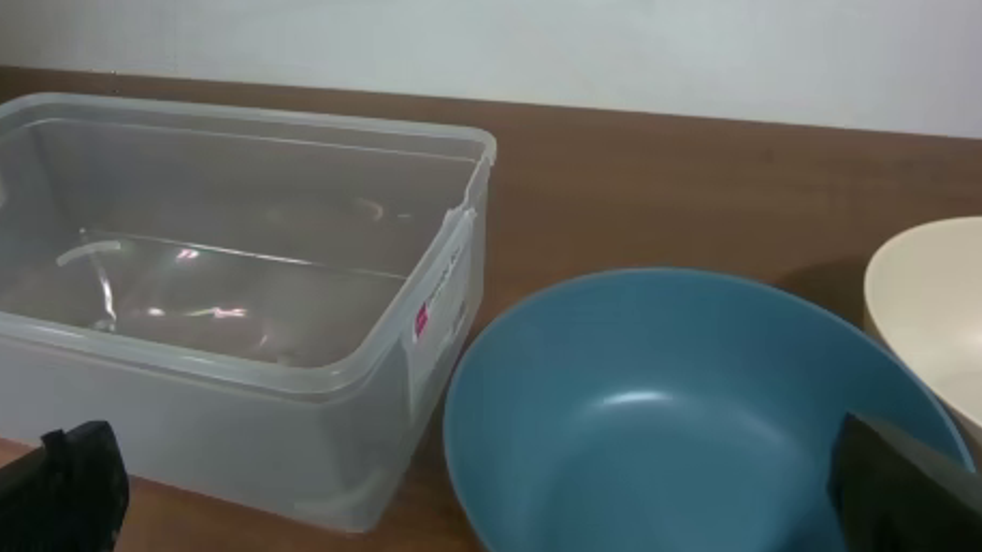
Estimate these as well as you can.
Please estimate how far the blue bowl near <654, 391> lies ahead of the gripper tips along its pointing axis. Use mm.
178 mm

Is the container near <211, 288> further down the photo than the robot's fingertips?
No

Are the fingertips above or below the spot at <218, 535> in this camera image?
Above

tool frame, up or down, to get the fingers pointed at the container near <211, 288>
Down

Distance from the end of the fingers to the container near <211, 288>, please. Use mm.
358 mm

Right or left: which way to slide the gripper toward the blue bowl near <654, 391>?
Right

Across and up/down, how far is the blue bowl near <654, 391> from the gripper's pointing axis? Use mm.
Right 86 mm and down 136 mm

